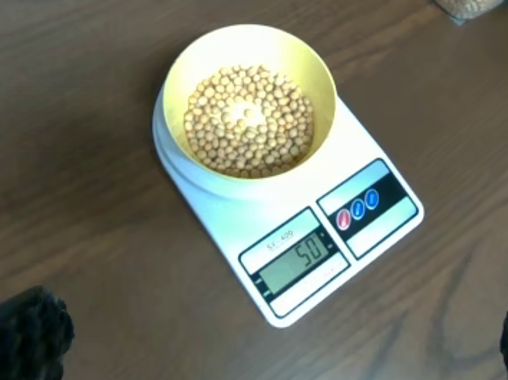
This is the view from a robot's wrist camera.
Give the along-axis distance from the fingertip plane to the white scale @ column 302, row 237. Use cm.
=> 21.7 cm forward.
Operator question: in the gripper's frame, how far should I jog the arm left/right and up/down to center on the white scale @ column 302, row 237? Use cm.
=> It's 0.9 cm right and 13.9 cm down.
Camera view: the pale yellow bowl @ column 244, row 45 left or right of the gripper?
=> That's left.
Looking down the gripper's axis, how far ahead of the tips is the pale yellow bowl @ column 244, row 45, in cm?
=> About 28.1 cm, forward only.
